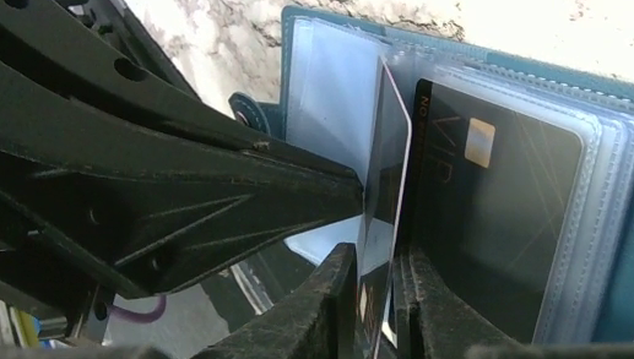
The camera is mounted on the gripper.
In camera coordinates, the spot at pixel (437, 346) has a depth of 74 millimeters.
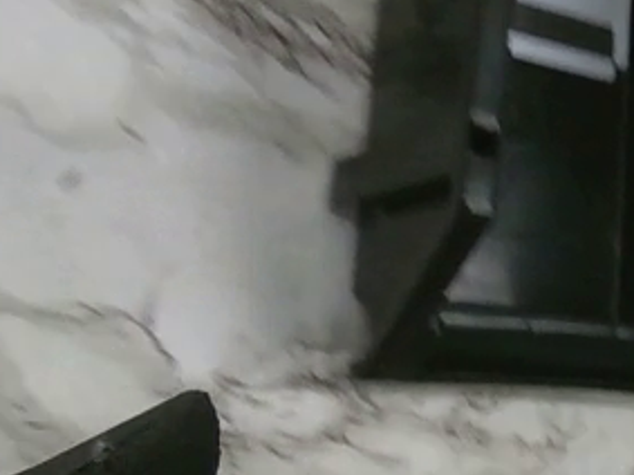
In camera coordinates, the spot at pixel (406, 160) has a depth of 251 millimeters.
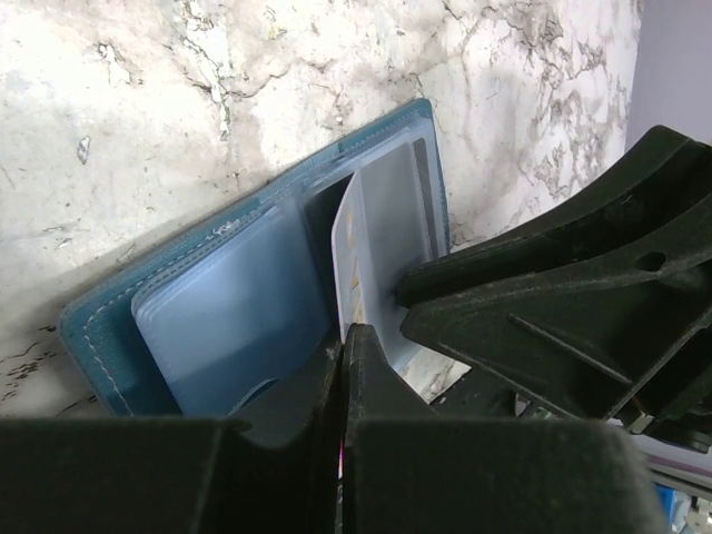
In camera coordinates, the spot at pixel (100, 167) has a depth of 106 millimeters.
